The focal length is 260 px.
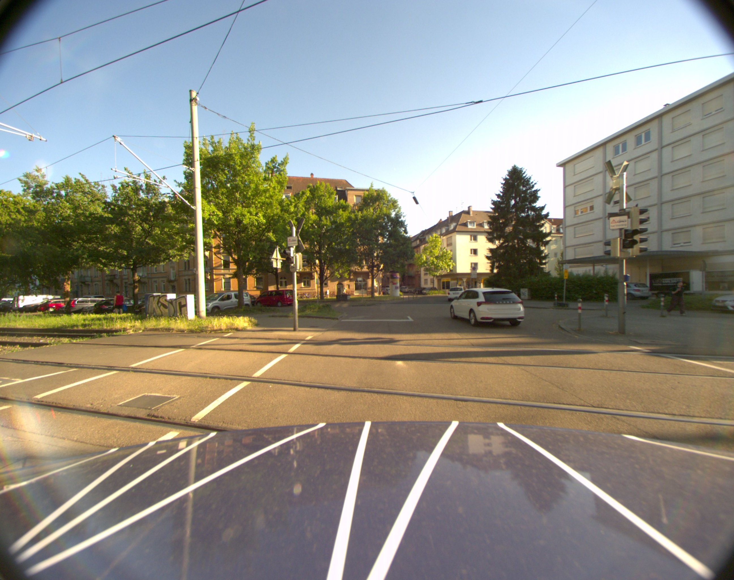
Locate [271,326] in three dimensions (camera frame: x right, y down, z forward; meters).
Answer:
(-4.42, 1.52, 11.75)

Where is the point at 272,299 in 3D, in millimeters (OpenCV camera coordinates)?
(-10851, 711, 29248)

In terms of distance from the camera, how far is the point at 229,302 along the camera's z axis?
19.7 m

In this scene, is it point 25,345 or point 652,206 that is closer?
point 25,345

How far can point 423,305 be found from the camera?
24.5 m

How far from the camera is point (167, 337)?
376 inches

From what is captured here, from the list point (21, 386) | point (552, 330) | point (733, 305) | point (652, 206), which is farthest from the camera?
point (652, 206)

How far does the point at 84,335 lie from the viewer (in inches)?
438

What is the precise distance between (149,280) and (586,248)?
70842 mm

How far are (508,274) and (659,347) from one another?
22.5 metres

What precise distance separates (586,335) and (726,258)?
29.5 m

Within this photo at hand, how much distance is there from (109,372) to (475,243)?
54.6 metres

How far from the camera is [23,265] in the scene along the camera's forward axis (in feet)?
59.7

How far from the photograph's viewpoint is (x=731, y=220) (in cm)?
2261

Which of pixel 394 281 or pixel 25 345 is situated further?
pixel 394 281

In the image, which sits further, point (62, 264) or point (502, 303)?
point (62, 264)

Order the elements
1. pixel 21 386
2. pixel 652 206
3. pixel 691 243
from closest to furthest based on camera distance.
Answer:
pixel 21 386 < pixel 691 243 < pixel 652 206

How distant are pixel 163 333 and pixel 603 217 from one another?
4528 centimetres

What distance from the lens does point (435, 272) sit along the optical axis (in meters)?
50.0

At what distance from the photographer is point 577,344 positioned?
7074mm

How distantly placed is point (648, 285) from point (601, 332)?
79.7 feet

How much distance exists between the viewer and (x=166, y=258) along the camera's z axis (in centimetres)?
2401

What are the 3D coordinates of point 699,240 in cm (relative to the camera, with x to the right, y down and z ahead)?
(3151, -500, 2452)
